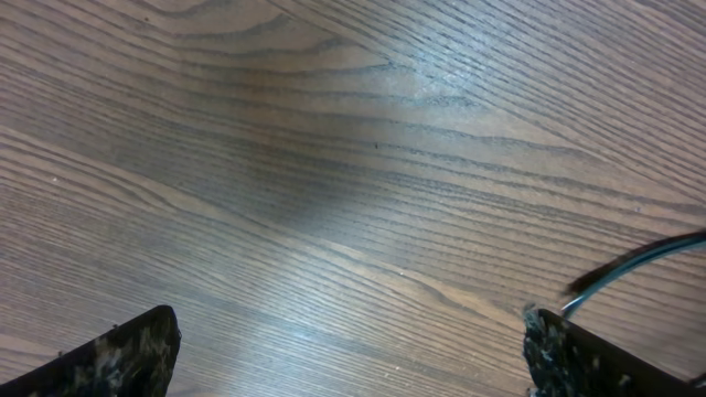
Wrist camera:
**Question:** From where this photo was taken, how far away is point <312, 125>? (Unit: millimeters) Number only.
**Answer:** 215

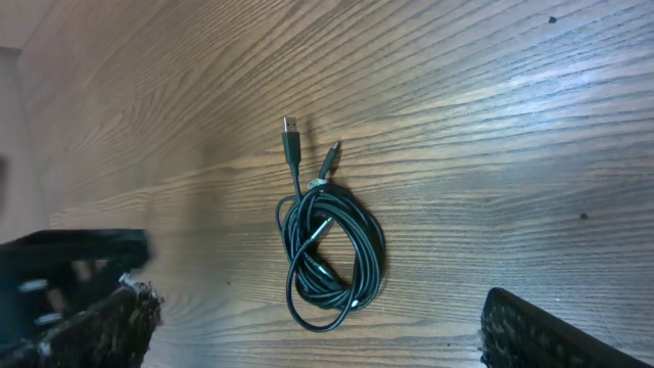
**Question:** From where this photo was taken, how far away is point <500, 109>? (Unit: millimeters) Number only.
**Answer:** 213

